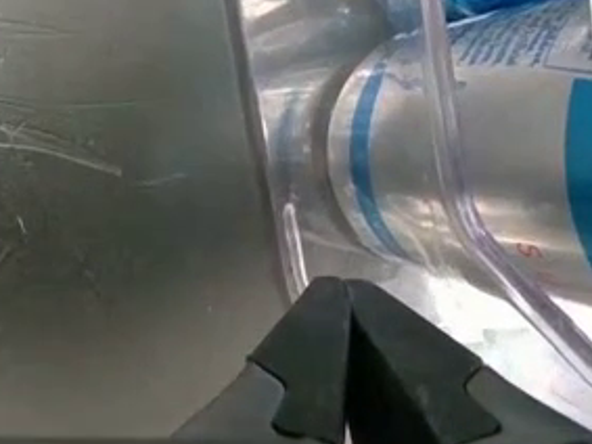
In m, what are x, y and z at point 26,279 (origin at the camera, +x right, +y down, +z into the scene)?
(-0.048, 0.010, 0.121)

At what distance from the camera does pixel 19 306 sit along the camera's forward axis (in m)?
0.12

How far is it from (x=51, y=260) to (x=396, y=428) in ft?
0.25

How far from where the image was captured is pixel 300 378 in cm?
7.1

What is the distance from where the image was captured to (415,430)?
66 millimetres

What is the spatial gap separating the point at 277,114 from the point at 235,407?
0.285 ft

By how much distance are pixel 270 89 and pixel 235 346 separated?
0.05 m

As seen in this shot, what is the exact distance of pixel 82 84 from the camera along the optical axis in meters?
0.12

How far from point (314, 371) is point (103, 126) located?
0.238ft

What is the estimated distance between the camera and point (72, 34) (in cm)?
12.0

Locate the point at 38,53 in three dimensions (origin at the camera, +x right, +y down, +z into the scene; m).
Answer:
(-0.046, -0.030, 0.118)

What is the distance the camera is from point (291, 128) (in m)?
0.14

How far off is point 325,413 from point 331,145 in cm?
8.7

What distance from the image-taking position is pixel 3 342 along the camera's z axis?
11.8 cm

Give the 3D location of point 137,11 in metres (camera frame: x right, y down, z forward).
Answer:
(-0.030, -0.040, 0.125)

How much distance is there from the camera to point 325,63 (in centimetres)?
14.4

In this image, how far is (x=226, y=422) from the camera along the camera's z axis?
0.205 feet
